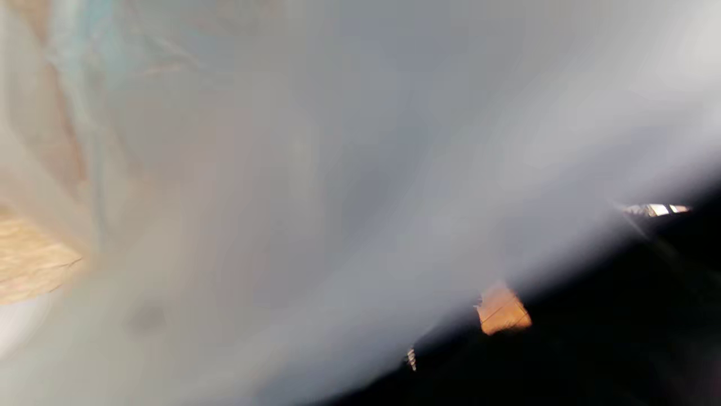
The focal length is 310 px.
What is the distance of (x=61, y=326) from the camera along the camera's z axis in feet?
0.787

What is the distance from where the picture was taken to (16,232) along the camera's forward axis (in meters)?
0.164

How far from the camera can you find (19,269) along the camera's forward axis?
19.9 cm

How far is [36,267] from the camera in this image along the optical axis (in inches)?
8.09

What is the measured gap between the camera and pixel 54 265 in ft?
0.709

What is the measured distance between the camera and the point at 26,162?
0.126 meters

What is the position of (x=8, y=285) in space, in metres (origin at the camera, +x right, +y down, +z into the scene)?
(-0.246, 0.058, 0.210)

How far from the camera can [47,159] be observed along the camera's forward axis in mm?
130

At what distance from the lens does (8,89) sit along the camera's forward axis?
0.097m

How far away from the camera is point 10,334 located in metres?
0.235
